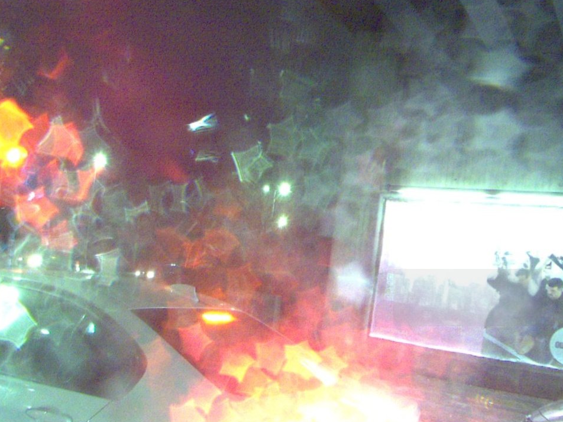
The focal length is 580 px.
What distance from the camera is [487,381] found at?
10.2m

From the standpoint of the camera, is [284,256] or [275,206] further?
[275,206]

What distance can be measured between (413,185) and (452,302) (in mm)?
2180

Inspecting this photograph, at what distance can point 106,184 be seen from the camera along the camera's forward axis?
72.8 m

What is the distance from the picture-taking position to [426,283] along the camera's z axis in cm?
1074

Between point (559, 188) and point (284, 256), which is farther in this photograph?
point (284, 256)

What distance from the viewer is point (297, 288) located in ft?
48.1

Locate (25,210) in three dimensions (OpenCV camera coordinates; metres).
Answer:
(-5.47, -0.04, 11.94)

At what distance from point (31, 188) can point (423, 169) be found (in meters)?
7.82

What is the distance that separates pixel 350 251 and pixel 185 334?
8.96 metres

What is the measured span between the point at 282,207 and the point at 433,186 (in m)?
24.6

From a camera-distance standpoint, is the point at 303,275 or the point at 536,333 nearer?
the point at 536,333

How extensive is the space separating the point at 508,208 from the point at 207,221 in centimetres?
5896

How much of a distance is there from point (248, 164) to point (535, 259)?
2872 centimetres

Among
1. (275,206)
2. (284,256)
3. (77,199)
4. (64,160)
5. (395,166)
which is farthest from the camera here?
(64,160)

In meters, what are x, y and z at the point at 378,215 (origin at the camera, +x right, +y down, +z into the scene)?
(1.77, 0.11, 11.30)

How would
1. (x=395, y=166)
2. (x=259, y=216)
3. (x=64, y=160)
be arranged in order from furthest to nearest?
(x=64, y=160) > (x=259, y=216) > (x=395, y=166)

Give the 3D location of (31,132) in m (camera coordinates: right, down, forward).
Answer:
(-26.98, -8.24, 61.34)

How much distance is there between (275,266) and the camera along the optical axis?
1618 cm

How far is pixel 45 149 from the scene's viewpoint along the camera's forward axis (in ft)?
197

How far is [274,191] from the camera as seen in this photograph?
36.9 metres

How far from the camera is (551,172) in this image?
10457mm

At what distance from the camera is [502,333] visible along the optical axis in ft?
33.4
